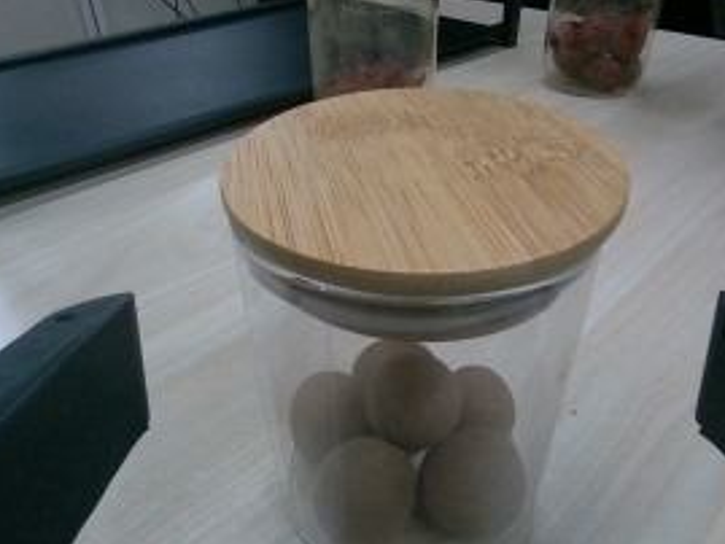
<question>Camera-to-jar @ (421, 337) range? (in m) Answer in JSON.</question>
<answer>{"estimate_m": 0.083}</answer>
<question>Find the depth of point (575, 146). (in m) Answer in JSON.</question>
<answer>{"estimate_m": 0.102}</answer>
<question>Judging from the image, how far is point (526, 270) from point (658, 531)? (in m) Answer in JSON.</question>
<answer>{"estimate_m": 0.096}</answer>
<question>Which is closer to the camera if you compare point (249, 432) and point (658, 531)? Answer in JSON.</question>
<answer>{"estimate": "point (658, 531)"}</answer>
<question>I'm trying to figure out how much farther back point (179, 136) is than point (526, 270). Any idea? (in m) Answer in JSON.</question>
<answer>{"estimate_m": 0.233}</answer>
